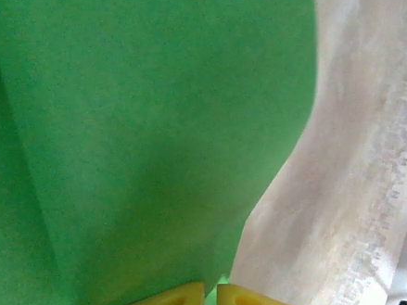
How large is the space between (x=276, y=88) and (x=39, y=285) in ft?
0.266

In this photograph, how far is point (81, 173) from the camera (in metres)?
0.062

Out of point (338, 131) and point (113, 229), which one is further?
point (338, 131)

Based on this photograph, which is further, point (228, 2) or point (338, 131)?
point (338, 131)

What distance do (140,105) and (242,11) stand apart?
3.6 cm

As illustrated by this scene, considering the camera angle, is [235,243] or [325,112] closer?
[235,243]

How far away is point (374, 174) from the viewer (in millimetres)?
255

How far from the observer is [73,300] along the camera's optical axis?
6.7cm

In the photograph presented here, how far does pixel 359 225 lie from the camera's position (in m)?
0.253

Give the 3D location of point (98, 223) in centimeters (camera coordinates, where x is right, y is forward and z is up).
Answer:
(-1.9, 6.8, -1.3)

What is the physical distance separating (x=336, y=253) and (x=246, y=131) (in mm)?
156

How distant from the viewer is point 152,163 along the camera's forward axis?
0.245ft

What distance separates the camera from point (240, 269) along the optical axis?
0.120 meters

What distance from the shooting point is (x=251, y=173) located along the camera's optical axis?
10.9 cm

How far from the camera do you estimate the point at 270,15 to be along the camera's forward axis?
0.097 m

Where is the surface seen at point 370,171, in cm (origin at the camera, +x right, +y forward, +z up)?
(11.1, 24.0, -1.2)

